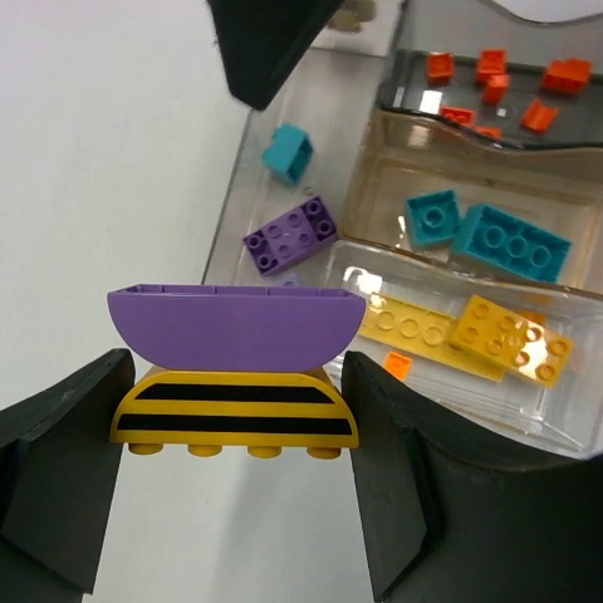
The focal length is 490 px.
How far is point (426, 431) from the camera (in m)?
0.09
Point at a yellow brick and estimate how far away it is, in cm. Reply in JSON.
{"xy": [495, 333], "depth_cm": 29.4}
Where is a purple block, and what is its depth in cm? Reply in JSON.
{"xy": [185, 327], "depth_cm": 11.9}
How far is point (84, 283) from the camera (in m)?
0.40
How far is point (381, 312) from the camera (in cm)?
33.1
